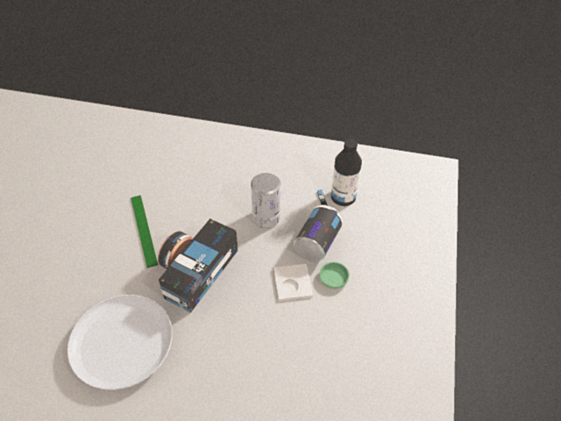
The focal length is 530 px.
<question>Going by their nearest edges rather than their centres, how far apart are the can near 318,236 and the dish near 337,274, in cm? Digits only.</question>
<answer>1</answer>
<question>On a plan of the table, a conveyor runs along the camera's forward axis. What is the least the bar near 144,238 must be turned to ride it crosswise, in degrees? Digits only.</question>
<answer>70</answer>
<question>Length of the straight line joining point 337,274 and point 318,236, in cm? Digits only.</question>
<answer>9</answer>
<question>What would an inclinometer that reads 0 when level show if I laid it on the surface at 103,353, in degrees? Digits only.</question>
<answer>0</answer>
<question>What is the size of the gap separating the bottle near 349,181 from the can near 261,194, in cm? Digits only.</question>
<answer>13</answer>
